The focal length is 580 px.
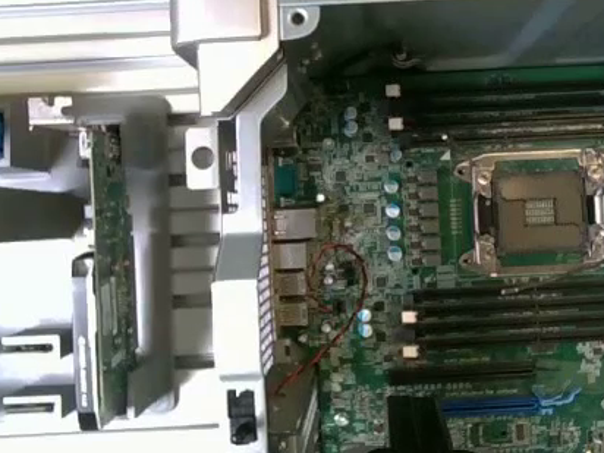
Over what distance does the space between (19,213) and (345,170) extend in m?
0.185

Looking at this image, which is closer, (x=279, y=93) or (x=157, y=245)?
(x=279, y=93)

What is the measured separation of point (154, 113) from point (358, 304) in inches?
7.24

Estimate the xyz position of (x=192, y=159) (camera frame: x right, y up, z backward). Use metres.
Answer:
(-0.042, 0.027, -0.232)

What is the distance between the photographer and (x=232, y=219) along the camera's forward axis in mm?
230

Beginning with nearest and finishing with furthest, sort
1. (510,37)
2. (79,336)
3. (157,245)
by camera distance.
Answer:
1. (510,37)
2. (79,336)
3. (157,245)

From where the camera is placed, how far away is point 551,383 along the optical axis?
348 millimetres

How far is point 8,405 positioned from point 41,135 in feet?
0.551

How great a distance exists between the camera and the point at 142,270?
1.275ft

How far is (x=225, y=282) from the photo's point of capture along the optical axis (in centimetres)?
21.4

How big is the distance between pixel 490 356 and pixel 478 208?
9.2 centimetres

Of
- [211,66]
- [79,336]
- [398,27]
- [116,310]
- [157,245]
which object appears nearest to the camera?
[211,66]

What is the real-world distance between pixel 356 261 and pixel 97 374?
0.157 m

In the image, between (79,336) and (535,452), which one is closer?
(79,336)

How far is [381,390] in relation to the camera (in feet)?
1.181

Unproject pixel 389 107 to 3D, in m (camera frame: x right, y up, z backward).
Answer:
(0.054, 0.073, -0.350)

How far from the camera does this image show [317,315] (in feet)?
1.188

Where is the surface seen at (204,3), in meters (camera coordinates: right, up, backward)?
(-0.036, 0.083, -0.215)

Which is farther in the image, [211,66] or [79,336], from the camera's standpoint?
[79,336]

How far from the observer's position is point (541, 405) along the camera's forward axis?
1.103ft

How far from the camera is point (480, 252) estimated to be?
34.8cm

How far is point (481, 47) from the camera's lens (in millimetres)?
313

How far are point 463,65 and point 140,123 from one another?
21.4 cm
